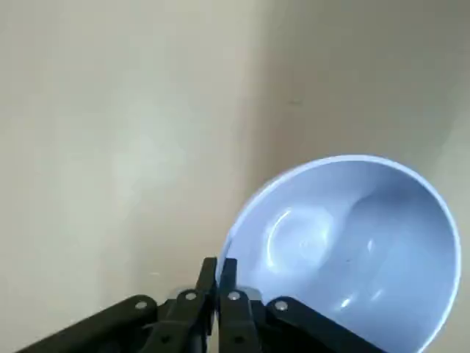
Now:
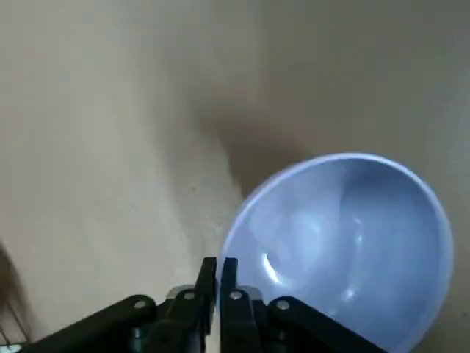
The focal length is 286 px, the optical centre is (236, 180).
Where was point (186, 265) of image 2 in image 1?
[5, 179]
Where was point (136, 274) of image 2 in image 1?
out of view
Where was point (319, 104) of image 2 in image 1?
[104, 94]
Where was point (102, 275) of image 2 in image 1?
out of view
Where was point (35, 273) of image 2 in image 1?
out of view
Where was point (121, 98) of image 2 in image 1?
out of view
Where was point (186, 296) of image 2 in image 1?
on the gripper
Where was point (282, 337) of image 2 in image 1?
on the gripper
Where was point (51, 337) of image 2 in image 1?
on the gripper
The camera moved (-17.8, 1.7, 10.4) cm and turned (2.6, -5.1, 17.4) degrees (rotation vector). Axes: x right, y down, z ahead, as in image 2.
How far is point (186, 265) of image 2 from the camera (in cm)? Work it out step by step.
In image 1: (5, 179)
Lens distortion: small
With the camera's turn undone = (5, 179) rotated by (-2.6, 5.1, -17.4) degrees = (54, 253)
Shift in x = 54 - 186 = -132 px
Pixels from centre = 54 - 236 = -182 px
Depth = (focal length · move right - pixels from centre · move ahead) / shift = (286 · (-17.8) - (-182) · 10.4) / (-132) = (-5090.8 - (-1892.8)) / (-132) = -3198 / (-132) = 24.2 cm
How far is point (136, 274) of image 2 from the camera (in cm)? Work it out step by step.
In image 1: out of view, so can't triangulate
Depth by eye ≈ 24.4 cm
